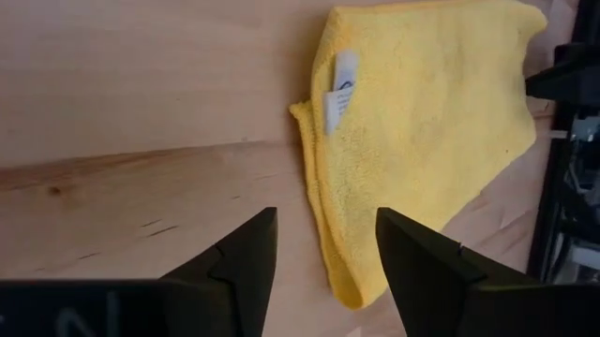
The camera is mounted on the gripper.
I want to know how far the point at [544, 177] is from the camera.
From the lens, the point at [544, 177] is about 47.2 cm away.

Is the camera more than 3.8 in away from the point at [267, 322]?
Yep.

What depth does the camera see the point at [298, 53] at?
The camera sees the point at [298, 53] at a depth of 14.1 cm.

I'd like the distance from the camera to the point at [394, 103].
The point at [394, 103] is at a depth of 18.6 cm.

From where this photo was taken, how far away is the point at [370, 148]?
The range from the camera to the point at [370, 148] is 17.9 cm.

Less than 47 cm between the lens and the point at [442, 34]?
Yep.

